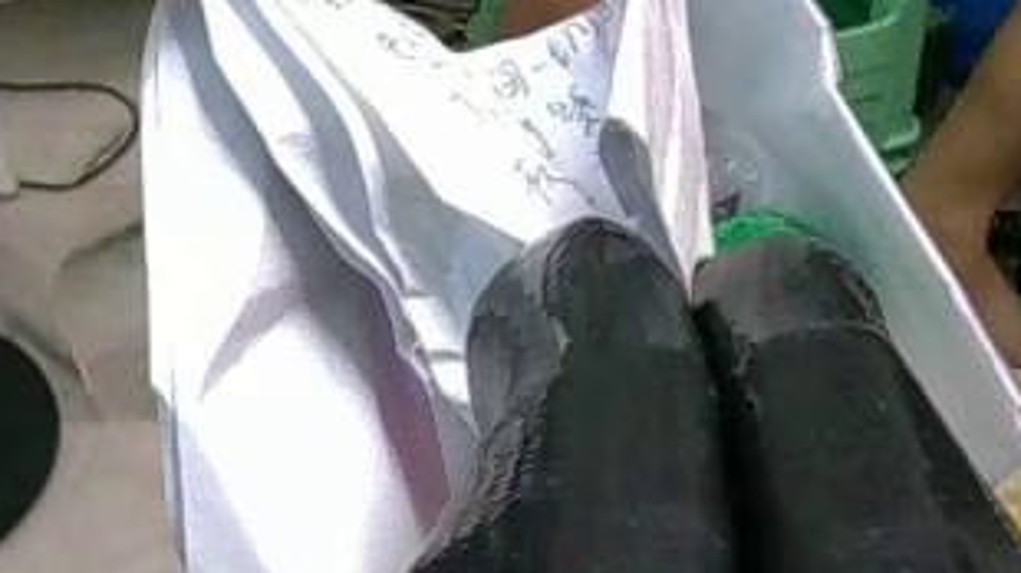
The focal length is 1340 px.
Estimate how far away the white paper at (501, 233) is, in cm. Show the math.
Physical span ≈ 6.6 cm
Edges: (154, 351), (850, 116)
Apparent span = √((850 − 154)² + (351 − 116)²) = 735 px
Distance from the camera = focal length × physical span ÷ apparent span = 1340 × 6.6 ÷ 735 = 12.0 cm
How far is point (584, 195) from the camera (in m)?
0.12
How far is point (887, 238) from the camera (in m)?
0.12
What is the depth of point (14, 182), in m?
1.26
